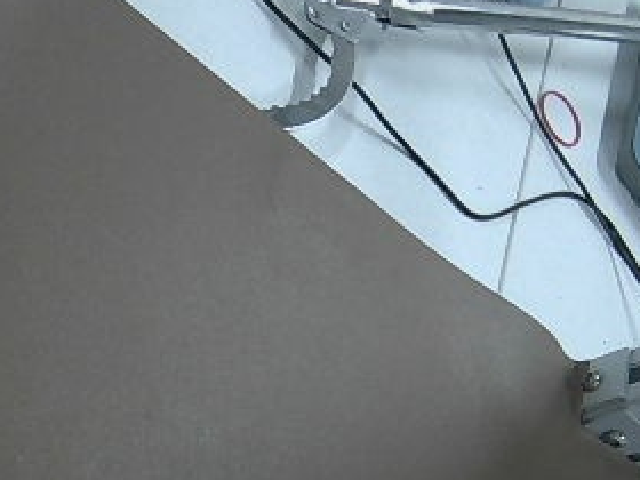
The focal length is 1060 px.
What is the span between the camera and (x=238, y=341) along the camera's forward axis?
13.83 inches

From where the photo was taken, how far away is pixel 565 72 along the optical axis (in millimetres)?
775

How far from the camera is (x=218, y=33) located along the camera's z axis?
0.56m

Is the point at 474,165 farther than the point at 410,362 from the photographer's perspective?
Yes

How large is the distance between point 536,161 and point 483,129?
0.05 meters

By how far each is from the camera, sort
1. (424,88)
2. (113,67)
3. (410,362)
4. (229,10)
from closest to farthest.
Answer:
(113,67), (410,362), (229,10), (424,88)

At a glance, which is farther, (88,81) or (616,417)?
(616,417)

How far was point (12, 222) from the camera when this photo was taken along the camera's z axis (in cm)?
31.4

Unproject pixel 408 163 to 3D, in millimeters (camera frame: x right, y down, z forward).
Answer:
(50, -43, 624)

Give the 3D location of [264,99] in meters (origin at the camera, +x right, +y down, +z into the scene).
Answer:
(-0.029, -0.073, 0.566)

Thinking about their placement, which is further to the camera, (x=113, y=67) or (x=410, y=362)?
(x=410, y=362)

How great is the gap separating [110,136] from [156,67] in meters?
0.04

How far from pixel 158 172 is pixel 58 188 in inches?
1.58

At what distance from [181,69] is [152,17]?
165 millimetres

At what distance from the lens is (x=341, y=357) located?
0.38m

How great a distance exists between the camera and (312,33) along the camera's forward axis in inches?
24.01

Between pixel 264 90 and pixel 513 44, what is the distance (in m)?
0.24

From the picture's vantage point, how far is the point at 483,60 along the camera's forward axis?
2.333 feet

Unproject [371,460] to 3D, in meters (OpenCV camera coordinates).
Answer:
(0.018, 0.077, 0.369)

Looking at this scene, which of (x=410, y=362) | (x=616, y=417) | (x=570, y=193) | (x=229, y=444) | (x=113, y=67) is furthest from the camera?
(x=570, y=193)

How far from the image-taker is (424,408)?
0.40 metres

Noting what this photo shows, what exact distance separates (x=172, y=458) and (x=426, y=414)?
0.379 ft

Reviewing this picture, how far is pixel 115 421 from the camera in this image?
30.9cm
